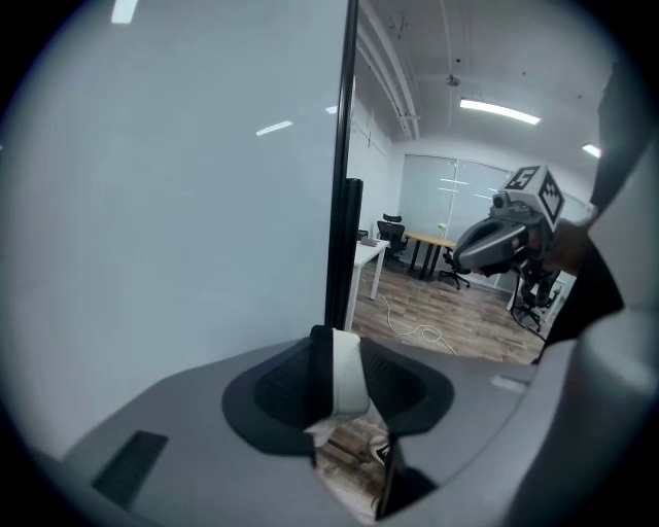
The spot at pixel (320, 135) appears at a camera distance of 100 mm.
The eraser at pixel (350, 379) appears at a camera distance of 97 mm.
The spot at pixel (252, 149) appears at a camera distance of 64 mm.
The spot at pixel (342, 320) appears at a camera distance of 215 mm.
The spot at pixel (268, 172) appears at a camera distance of 76 mm.
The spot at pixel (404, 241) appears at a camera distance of 2973 mm.
